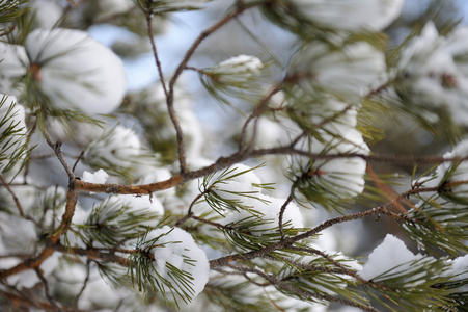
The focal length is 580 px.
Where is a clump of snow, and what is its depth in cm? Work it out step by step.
Pixel: (76, 71)
Edges: (26, 39), (121, 100)
Span in the image = √((121 − 26)² + (100 − 39)²) = 113 px
True span ≈ 11.5 cm
Distance = focal length × true span / span in the image = 580 × 11.5 / 113 = 59.0 cm
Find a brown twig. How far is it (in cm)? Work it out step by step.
Pixel: (295, 239)
Edges: (210, 266), (384, 208)
Span in the image = √((384 − 210)² + (266 − 208)²) = 183 px
True span ≈ 21.8 cm
Distance = focal length × true span / span in the image = 580 × 21.8 / 183 = 69.1 cm
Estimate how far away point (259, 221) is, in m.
0.743
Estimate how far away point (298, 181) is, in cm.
63.3
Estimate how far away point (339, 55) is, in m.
0.522
